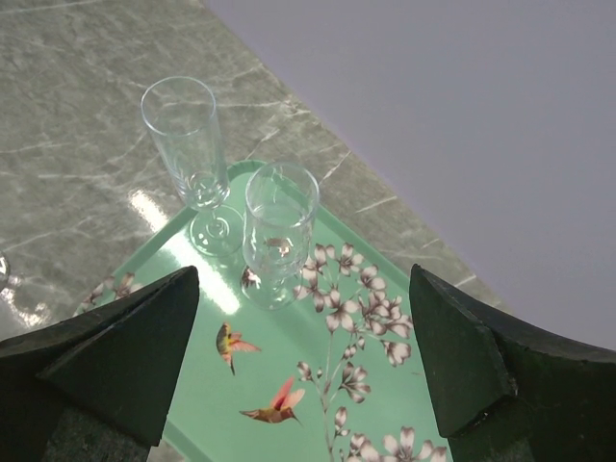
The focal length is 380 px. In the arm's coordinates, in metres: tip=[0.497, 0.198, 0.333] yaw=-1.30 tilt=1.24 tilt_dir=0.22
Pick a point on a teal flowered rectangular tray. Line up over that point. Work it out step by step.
Teal flowered rectangular tray: at (341, 346)
Spot straight below the gripper: (273, 338)
Gap right in the image: about 0.081 m
Gap up in the image: about -0.008 m
Image right, in the arm's axes = (cos(yaw), sin(yaw)) = (cos(-1.30), sin(-1.30)) = (0.267, -0.964)
Image up, in the arm's axes = (-sin(yaw), cos(yaw)) = (0.964, 0.267)
Move = gap right * image right + gap up * image up = 0.081 * (0.267, -0.964) + (-0.008) * (0.964, 0.267) = (0.014, -0.080) m
Goal = tip + move = (0.497, 0.198) + (0.014, -0.080) = (0.511, 0.118) m
Distance to move = sqrt(0.014^2 + (-0.080)^2) = 0.081 m
Lined up to begin with (within 0.02 m)? 0.081 >= 0.02, so no
